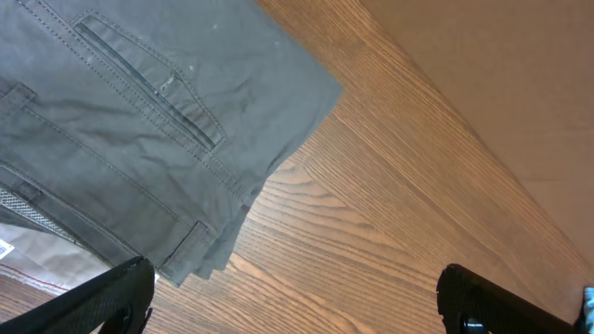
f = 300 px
sideways move needed to align with the grey shorts at (x=165, y=96)? No need to be exact.
Answer: 11 centimetres left
Operator here: in the gripper camera, should I jog up or down to aim at the grey shorts at (x=165, y=96)?
Answer: up
In the approach direction, what's the distance between the fingertips and the grey shorts at (x=165, y=96)? No need to be exact.
Answer: 17 centimetres
